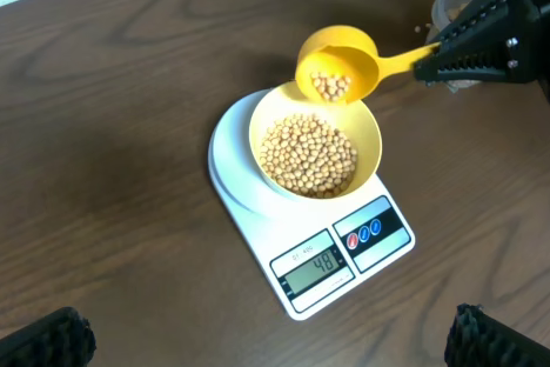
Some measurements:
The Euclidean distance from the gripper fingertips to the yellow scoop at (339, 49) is 24.0 centimeters.
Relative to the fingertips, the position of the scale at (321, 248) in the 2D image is higher.
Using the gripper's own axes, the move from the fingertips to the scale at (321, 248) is 4.6 centimeters to the right, 13.4 centimeters down and 23.9 centimeters forward.
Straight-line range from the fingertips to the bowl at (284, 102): 30.1 centimeters.
